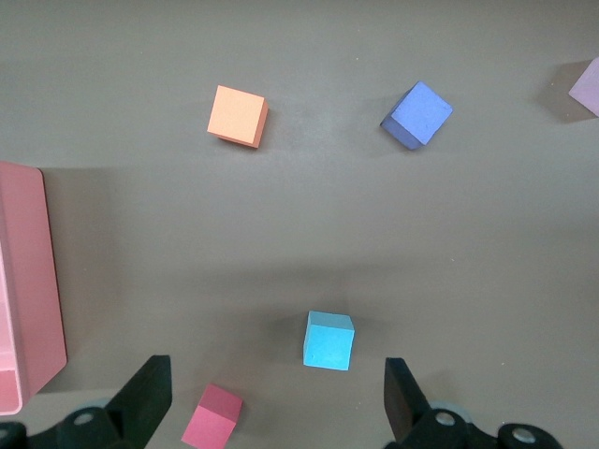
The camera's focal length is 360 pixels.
Query: Which of the two gets the larger horizontal pixel coordinate, the top block at (x=418, y=114) or the orange cube at (x=238, y=117)?
Result: the top block
Query: To swap the orange cube at (x=238, y=117) and the top block at (x=418, y=114), which way should someone at the camera slide the top block at (x=418, y=114), left or right?
Result: left
